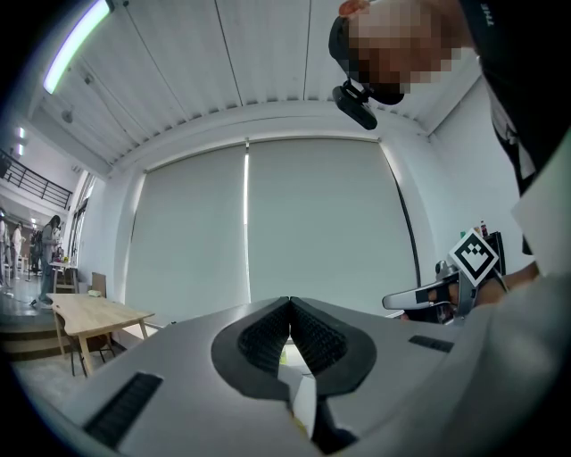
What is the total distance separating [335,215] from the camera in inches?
47.54

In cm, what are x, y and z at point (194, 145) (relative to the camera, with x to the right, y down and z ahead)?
(-116.4, -105.9, 135.8)

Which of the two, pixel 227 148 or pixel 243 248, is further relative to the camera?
pixel 227 148

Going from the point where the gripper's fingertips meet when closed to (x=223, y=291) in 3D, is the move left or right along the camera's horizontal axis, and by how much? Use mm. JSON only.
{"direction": "left", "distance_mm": 575}

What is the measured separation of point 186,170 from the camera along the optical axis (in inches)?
54.93

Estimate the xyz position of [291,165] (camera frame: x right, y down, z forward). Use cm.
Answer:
(4.8, -67.0, 134.0)

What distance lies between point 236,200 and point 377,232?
142.0 cm

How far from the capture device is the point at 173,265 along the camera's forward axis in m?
1.130

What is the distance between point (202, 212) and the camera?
4.118 ft

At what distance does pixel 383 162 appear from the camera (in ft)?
4.494

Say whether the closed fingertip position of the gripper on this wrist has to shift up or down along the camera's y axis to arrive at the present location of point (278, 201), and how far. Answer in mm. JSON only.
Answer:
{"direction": "up", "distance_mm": 315}

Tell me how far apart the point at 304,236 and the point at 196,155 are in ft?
5.589

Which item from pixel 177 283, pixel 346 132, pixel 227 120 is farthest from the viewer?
pixel 346 132

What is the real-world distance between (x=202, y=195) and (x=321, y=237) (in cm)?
130.6

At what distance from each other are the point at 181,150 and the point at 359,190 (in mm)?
2236

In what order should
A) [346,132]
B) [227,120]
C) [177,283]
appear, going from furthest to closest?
[346,132] → [227,120] → [177,283]

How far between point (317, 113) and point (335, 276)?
5.687 feet

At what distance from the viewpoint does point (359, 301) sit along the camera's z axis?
102.6cm

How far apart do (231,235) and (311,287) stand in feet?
2.798

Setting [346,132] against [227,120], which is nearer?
[227,120]

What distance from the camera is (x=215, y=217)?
124.2cm

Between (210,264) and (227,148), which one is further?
(227,148)

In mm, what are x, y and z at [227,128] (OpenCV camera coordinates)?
(-688, -1186, 1290)

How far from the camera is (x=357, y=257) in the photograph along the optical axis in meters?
1.117

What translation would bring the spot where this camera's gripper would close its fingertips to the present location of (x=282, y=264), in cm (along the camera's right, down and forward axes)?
(-4.4, 24.5, 100.2)

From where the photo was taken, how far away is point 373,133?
4.468 ft

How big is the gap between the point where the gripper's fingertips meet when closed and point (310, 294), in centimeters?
107.7
